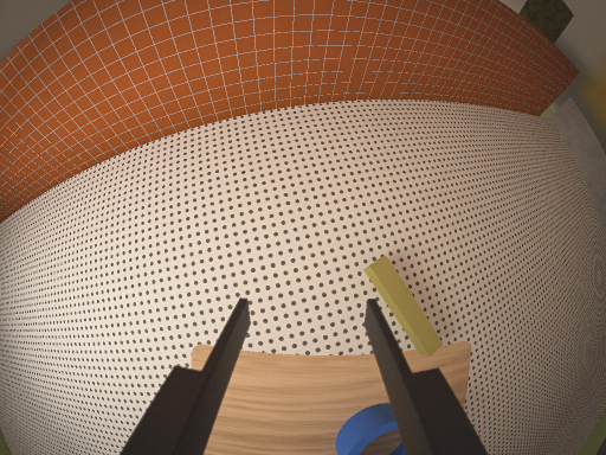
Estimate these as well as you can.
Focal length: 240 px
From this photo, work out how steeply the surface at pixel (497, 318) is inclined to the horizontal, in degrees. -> 0°
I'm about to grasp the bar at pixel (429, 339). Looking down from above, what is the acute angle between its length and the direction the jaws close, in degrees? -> 56°
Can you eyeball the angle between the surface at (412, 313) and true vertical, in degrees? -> 90°
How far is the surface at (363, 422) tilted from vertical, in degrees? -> 0°
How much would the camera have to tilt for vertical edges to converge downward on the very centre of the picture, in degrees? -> 19°
